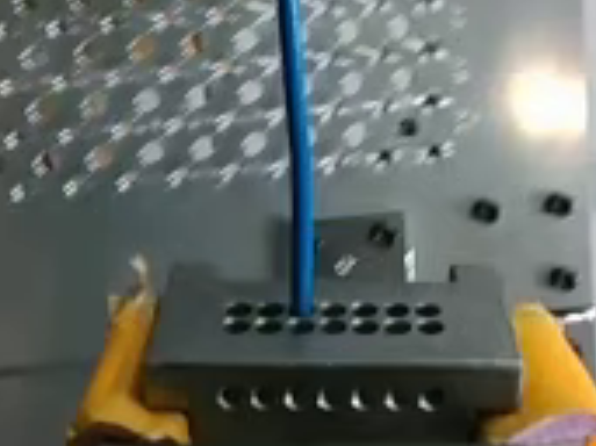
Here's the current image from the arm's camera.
depth at the point at (273, 85): 40.1 centimeters
camera range to the point at (127, 19): 39.5 centimeters
depth to the point at (528, 92): 40.8 centimeters
depth at the point at (26, 162): 40.1 centimeters
